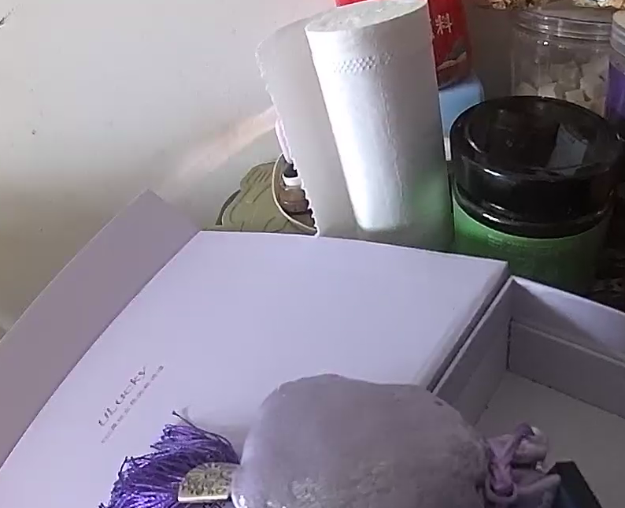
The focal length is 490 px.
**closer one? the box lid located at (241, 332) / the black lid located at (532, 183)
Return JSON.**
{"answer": "black lid"}

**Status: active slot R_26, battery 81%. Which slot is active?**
The active slot is R_26.

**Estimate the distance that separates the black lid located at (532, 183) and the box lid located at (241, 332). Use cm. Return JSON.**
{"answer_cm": 12.8}

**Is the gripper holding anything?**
No gripper is visible in the photo, so nothing can be seen being held.

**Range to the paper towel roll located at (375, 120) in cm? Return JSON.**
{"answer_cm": 18.7}

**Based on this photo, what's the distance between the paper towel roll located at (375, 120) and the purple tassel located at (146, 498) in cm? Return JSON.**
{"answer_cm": 16.1}

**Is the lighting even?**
No, bright light falls on some areas while others are in shadow.

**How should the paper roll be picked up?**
Grip it gently around its sides so the soft paper isn't crushed or torn.

